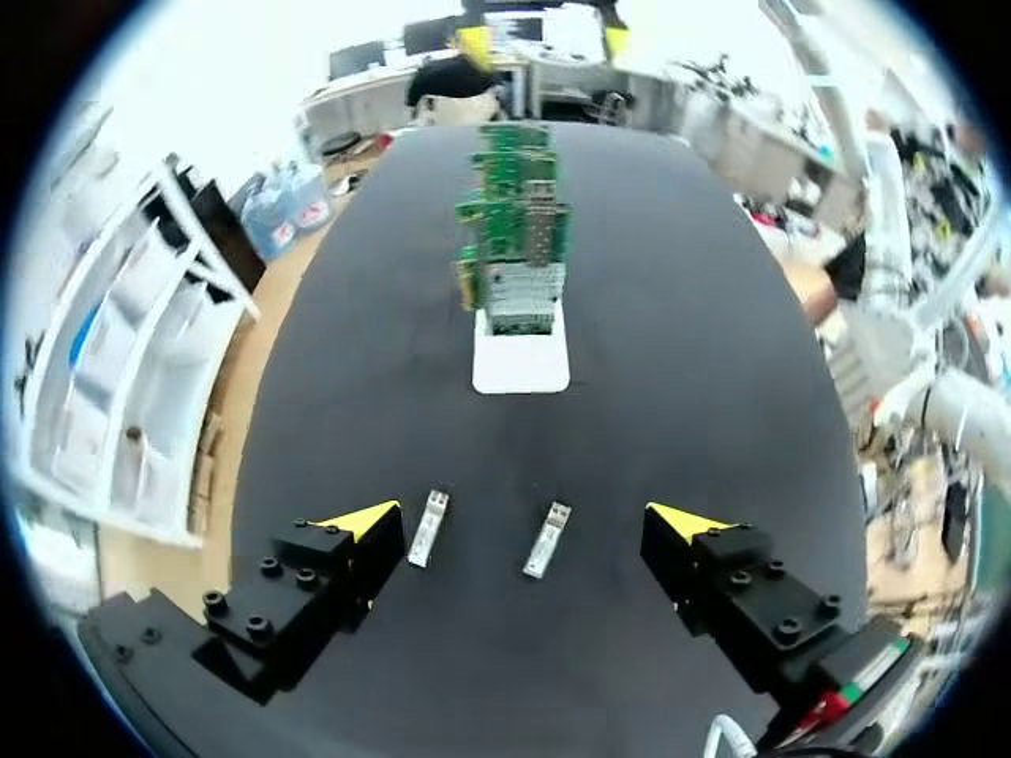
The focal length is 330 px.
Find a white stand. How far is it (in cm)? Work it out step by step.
Location: (525, 363)
Opposite edges: (474, 355), (566, 346)
Size in the image = sqrt((566 - 474)^2 + (355 - 346)^2) = 92 px
Actual size ≈ 8.2 cm
Depth = focal length * actual size / size in the image = 330 * 8.2 / 92 = 29.4 cm
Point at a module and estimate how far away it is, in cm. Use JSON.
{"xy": [511, 264], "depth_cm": 19.9}
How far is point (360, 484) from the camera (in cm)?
24.1
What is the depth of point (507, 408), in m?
0.272
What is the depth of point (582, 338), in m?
0.304
